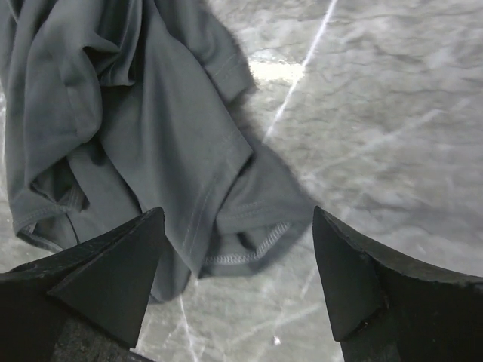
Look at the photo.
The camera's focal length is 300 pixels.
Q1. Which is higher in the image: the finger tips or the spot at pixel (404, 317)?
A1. the finger tips

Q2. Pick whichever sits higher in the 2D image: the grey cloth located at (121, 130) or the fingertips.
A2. the grey cloth located at (121, 130)

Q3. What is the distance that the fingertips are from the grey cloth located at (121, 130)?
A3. 11.2 cm

